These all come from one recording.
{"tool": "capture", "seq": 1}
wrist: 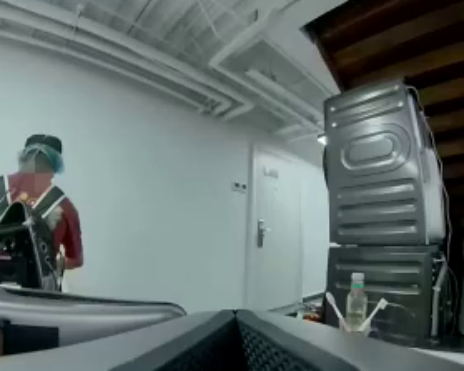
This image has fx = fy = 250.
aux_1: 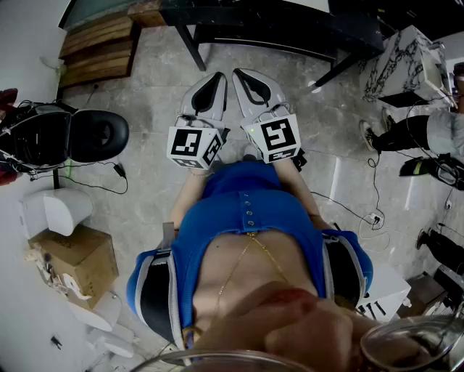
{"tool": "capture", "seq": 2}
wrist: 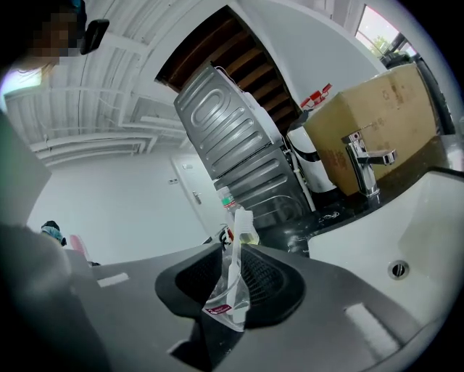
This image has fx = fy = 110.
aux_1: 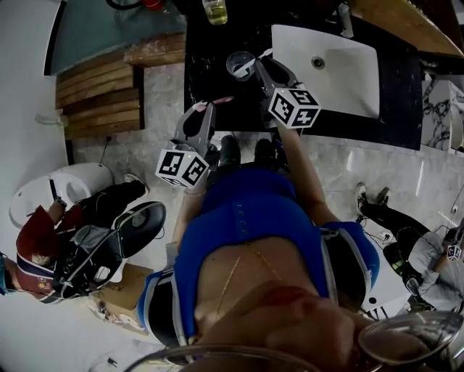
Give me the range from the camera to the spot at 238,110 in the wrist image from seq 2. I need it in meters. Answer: 0.57 m
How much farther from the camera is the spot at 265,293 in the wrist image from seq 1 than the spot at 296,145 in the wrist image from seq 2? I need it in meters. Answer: 1.77 m
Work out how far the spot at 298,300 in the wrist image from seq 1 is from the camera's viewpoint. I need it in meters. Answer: 3.24 m
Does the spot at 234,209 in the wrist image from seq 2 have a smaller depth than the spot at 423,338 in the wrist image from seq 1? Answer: yes
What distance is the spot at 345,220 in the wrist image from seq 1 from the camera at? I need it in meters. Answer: 1.19 m
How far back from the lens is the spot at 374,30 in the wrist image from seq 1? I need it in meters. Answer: 1.55 m
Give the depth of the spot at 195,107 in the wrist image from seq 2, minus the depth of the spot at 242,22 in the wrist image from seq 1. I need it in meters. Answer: -0.96 m
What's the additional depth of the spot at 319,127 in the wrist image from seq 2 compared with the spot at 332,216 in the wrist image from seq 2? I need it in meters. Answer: 0.17 m
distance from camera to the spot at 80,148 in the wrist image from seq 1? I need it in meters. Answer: 1.82 m
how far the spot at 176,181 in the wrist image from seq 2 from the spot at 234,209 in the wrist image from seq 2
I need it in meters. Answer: 2.18 m
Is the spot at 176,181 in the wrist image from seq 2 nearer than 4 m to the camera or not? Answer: yes
